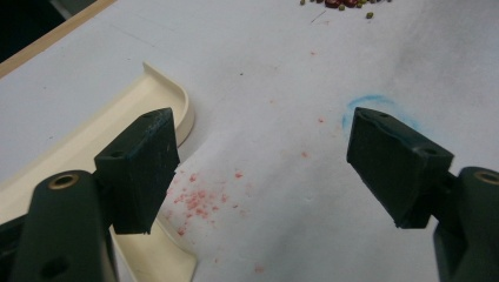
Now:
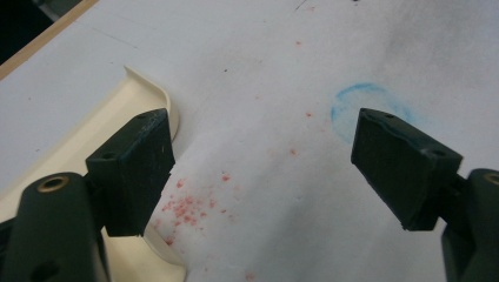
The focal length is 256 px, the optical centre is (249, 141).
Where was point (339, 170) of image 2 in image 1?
[348, 174]
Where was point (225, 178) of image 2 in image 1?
[238, 175]
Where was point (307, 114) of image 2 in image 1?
[319, 120]
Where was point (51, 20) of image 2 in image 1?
[62, 16]
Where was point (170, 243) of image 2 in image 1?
[181, 234]
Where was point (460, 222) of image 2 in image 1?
on the gripper
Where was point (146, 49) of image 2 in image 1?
[164, 49]
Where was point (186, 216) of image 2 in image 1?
[198, 209]
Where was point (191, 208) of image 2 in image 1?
[203, 202]
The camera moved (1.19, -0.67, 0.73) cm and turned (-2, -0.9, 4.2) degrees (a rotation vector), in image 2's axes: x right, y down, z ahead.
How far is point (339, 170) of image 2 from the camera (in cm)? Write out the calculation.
Match in image 1: (348, 174)
Lens distortion: small
Corrected for the turn = (348, 174) rotated by (2, 0.9, -4.2) degrees = (354, 158)
Parallax in x = 354 - 339 = 15 px
Pixels from centre = 354 - 249 = 105 px
Depth = (focal length * move right - pixels from centre * move ahead) / parallax = (256 * 1.19 - 105 * 0.73) / 15 = (304.64 - 76.65) / 15 = 227.99 / 15 = 15.2 cm
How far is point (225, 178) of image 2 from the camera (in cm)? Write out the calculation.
Match in image 1: (238, 175)
Lens distortion: small
Corrected for the turn = (238, 175) rotated by (2, 0.9, -4.2) degrees = (244, 167)
Parallax in x = 244 - 225 = 19 px
Pixels from centre = 244 - 249 = -5 px
Depth = (focal length * move right - pixels from centre * move ahead) / parallax = (256 * 1.19 - (-5) * 0.73) / 19 = (304.64 - (-3.65)) / 19 = 308.29 / 19 = 16.2 cm
